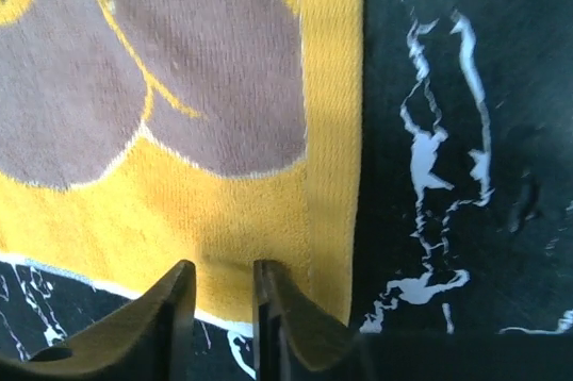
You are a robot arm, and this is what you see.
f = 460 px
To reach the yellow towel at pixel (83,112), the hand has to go left.
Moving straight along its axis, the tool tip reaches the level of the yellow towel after 5 cm.
